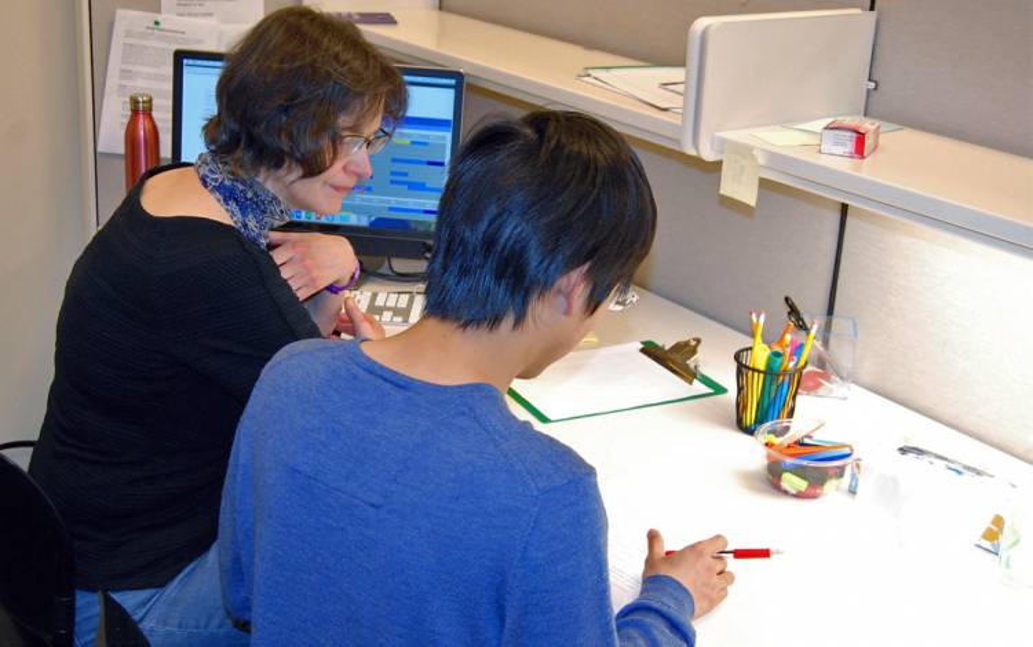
What is the depth value of the computer monitor? In metres, please.
=> 2.58 m
Find the distance between the printed document on wall seen at (148,69) and the green clipboard seen at (548,420). In metres, please.
=> 1.01 m
What's the depth to the green clipboard? In metres, please.
=> 2.19 m
Please verify whether the lens is less than 3 m from the paper with text seen at (603,383).
=> Yep
What is the depth value of the red pen seen at (743,552)? In metres, please.
=> 1.93 m
